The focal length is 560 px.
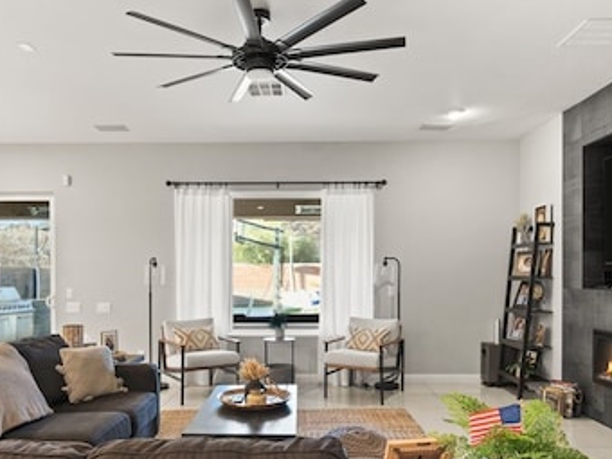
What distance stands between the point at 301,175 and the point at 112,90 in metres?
2.48

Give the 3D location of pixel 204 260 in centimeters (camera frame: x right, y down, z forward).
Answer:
(-118, 37, 646)

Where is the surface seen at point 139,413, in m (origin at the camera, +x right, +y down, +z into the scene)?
(-1.07, 1.18, 3.48)

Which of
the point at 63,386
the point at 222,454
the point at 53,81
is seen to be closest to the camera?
the point at 222,454

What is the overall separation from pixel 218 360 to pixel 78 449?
422 cm

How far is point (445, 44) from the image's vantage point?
3.92 m

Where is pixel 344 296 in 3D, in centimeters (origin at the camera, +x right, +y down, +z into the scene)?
(44, 78, 641)

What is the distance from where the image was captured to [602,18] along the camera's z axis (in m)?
3.58

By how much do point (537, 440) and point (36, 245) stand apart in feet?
21.2

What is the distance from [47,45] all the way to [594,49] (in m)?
3.70

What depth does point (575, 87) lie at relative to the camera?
4.85 metres

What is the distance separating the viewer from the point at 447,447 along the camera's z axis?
4.99 feet

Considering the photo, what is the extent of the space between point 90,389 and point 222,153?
364cm

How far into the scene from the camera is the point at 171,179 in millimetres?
6612

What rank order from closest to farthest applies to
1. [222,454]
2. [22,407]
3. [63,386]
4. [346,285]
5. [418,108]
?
[222,454], [22,407], [63,386], [418,108], [346,285]

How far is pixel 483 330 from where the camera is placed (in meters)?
6.55

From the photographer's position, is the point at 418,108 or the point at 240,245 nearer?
the point at 418,108

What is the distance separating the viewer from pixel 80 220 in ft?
21.5

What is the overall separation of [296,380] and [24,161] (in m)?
4.09

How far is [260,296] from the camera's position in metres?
6.76

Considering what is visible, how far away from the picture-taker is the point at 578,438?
436 cm

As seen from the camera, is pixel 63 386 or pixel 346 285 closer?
pixel 63 386

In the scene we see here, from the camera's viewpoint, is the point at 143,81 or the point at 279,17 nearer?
the point at 279,17
